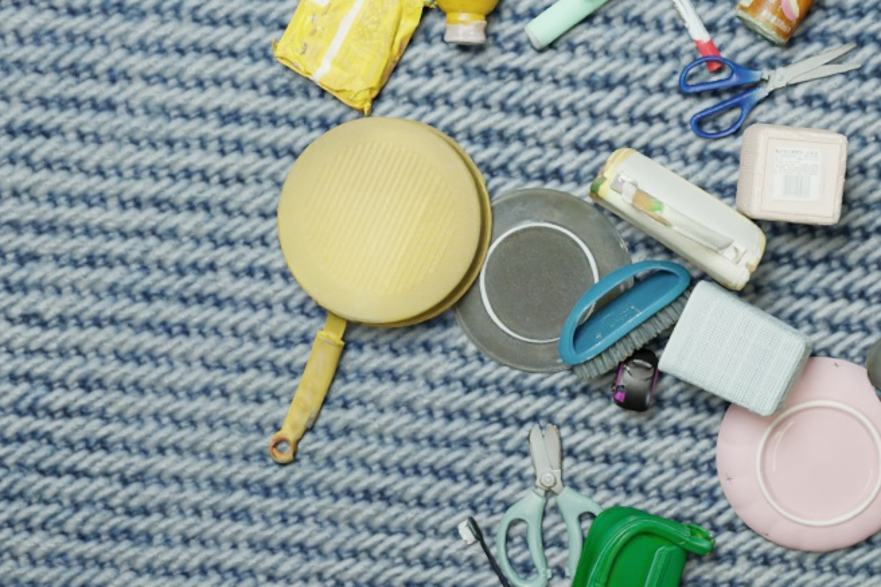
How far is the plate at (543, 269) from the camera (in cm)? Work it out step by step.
Opposite edges: (581, 198), (486, 355)
True size across the view ≈ 17.4 cm
Apparent size = √((581 − 486)² + (355 − 198)²) = 184 px
Focal length ≈ 1230 px
Distance = focal length × true size ÷ apparent size = 1230 × 17.4 ÷ 184 = 116.3 cm
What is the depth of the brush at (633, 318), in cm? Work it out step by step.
Opposite edges: (560, 358), (687, 270)
True size across the view ≈ 14.3 cm
Apparent size = √((687 − 560)² + (358 − 270)²) = 155 px
Distance = focal length × true size ÷ apparent size = 1230 × 14.3 ÷ 155 = 113.5 cm
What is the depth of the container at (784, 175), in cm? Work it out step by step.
Opposite edges: (739, 169), (845, 180)
True size across the view ≈ 9.5 cm
Apparent size = √((845 − 739)² + (180 − 169)²) = 107 px
Distance = focal length × true size ÷ apparent size = 1230 × 9.5 ÷ 107 = 109.2 cm
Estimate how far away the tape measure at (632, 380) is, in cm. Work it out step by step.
Opposite edges: (645, 348), (630, 411)
True size across the view ≈ 6.1 cm
Apparent size = √((645 − 630)² + (411 − 348)²) = 65 px
Distance = focal length × true size ÷ apparent size = 1230 × 6.1 ÷ 65 = 115.4 cm
